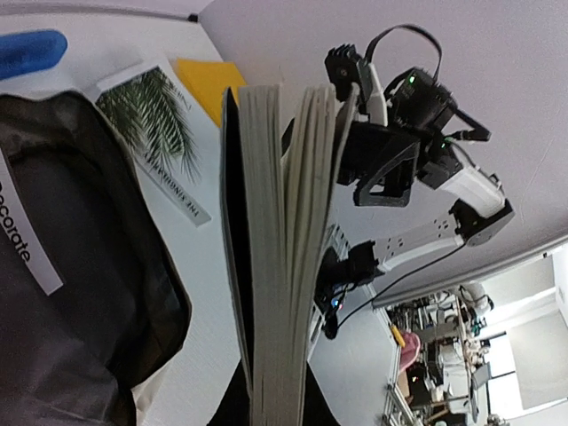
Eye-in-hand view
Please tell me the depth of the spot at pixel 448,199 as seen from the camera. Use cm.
From where the picture was taken, the spot at pixel 448,199 is about 71.8 centimetres away.

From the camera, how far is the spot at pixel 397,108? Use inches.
Along the camera's viewing axis, the spot at pixel 397,108 is 12.6 inches out.

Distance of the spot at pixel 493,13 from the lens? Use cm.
The estimated depth of the spot at pixel 493,13 from the camera is 48.1 centimetres.

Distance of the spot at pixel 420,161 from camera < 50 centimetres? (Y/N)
Y

